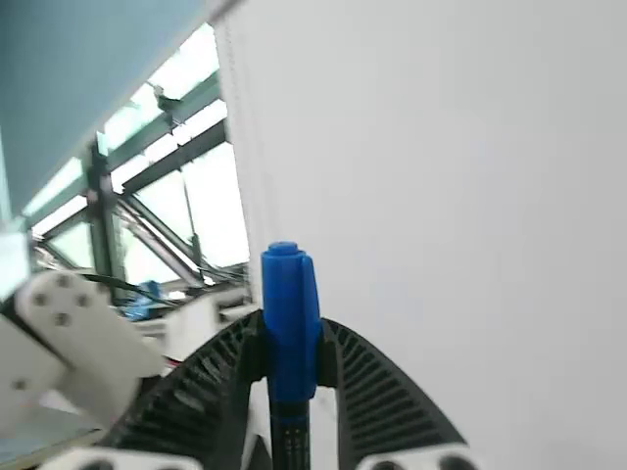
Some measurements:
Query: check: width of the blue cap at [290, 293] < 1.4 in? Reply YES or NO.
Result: YES
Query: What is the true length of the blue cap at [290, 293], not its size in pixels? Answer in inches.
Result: approx. 1.7 in
